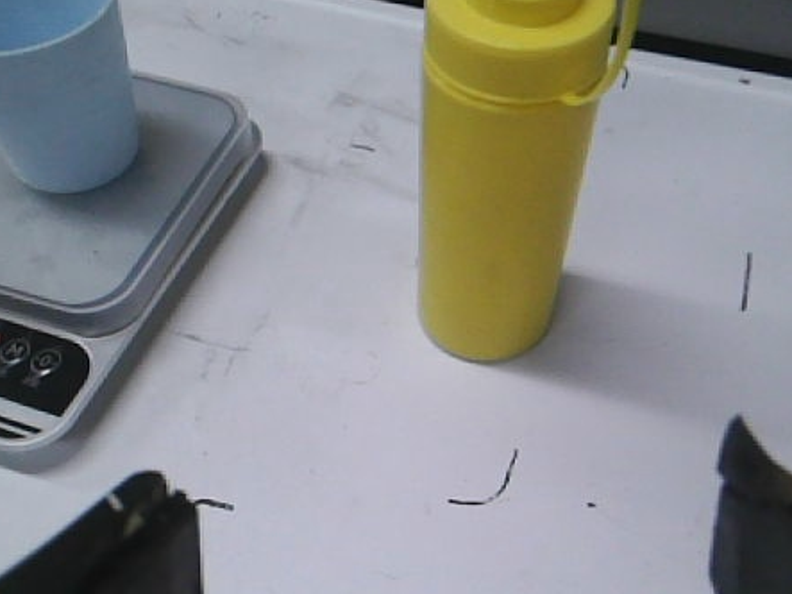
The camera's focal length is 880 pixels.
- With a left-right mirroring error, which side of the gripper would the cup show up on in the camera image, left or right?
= right
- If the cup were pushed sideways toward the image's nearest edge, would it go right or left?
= left
